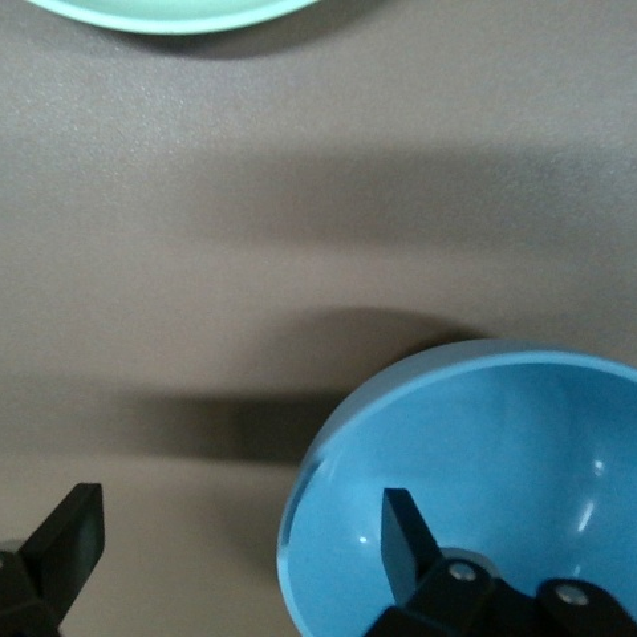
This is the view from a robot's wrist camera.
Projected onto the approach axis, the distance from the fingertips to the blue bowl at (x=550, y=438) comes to 0.030 m.
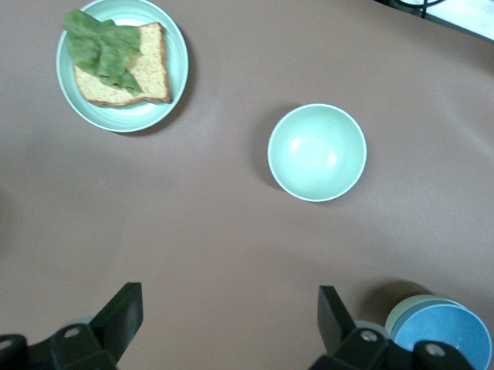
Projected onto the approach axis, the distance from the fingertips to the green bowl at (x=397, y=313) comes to 0.264 m.
